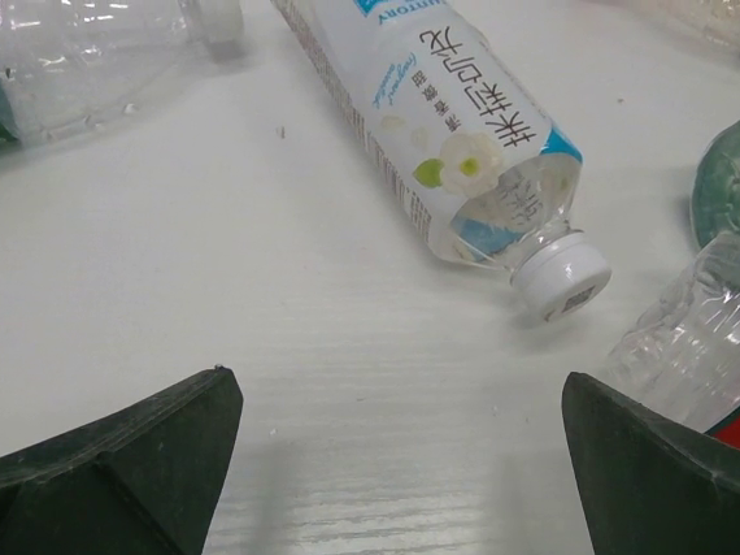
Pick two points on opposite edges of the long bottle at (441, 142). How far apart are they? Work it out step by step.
True size ~ 5.7 cm
Edge pixels: (387, 179), (523, 88)
Apparent size = sqrt((523 - 387)**2 + (179 - 88)**2) = 164 px
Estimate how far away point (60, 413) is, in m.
0.191
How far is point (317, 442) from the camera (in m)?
0.191
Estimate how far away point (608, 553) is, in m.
0.115
